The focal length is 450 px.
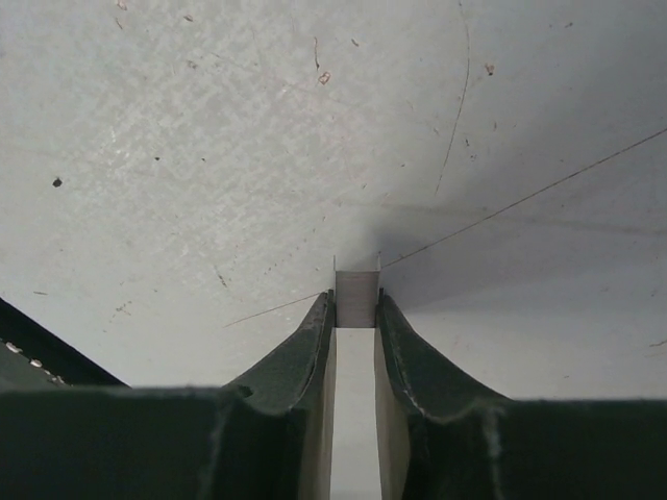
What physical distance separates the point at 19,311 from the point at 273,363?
0.634ft

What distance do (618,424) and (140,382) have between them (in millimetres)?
242

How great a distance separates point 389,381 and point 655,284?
8.8 cm

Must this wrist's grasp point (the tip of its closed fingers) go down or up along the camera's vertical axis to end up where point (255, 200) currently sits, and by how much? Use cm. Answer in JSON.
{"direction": "up", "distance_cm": 3.2}

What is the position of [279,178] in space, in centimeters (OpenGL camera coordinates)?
(-1.5, 2.0, -12.8)

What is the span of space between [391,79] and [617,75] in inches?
1.86

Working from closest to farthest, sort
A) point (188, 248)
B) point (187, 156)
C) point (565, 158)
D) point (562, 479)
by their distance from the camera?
point (562, 479)
point (565, 158)
point (187, 156)
point (188, 248)

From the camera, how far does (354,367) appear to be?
177mm

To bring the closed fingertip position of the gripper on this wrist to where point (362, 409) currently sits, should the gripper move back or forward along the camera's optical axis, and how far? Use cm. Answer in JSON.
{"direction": "forward", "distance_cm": 4.8}

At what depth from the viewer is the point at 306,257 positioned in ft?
0.476

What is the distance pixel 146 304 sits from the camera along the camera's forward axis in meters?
0.186

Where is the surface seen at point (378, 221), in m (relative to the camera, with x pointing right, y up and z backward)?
(0.013, 0.008, -0.129)

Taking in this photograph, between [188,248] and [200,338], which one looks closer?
[188,248]

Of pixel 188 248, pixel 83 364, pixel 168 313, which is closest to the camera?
pixel 188 248

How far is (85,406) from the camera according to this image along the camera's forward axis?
0.034m

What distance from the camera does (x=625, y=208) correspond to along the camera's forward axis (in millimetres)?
106

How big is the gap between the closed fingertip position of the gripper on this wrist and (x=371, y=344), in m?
0.025

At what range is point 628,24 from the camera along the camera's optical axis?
0.082m

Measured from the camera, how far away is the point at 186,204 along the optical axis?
14.4 centimetres

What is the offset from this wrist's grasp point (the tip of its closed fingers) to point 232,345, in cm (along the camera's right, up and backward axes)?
(-4.9, -2.3, -4.0)

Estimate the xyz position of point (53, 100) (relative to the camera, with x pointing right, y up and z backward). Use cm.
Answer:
(-7.9, 4.2, -13.1)

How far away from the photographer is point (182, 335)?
19.4 cm

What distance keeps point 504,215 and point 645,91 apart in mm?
41

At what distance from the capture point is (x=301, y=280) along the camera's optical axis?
0.500ft

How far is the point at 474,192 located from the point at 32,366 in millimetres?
249

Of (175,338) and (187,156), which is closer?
(187,156)
